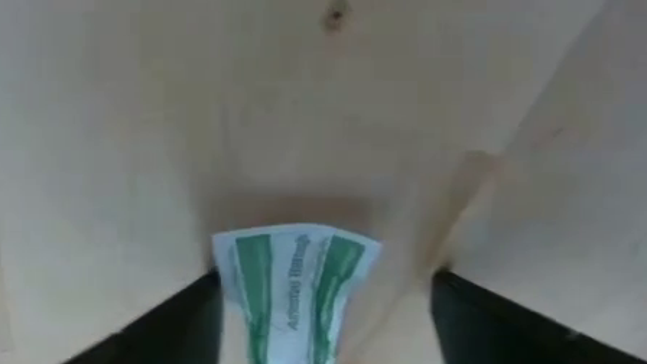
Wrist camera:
Tell me the distance between the camera and the point at [7, 221]. Measure in millimeters.

87

How much distance lies between the point at [523, 146] and the point at [13, 259], point to point? Measure in millimeters.

102

what is distance of the point at [280, 169] to the camera
Measure in millimeters.

82

how far away is the point at [523, 146] from the camera in this shot
Measure in millimeters.

83

